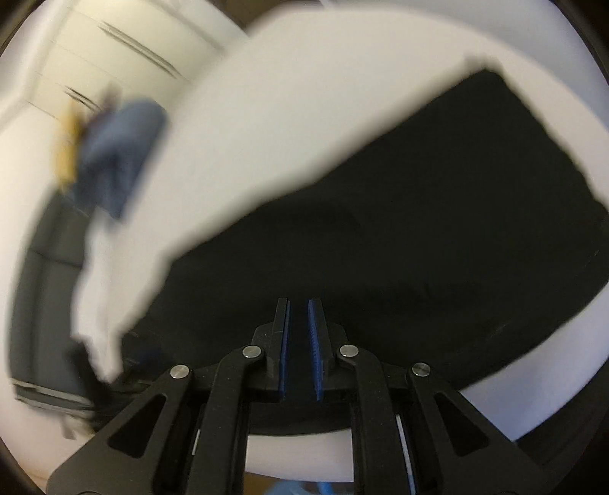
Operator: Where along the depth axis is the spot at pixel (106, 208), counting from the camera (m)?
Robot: 0.730 metres
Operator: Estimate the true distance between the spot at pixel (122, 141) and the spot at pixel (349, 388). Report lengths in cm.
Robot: 109.2 centimetres
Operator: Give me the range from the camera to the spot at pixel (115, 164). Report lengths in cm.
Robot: 68.8 centimetres
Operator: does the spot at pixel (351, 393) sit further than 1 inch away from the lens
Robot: yes
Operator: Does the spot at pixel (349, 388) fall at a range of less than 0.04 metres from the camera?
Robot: no
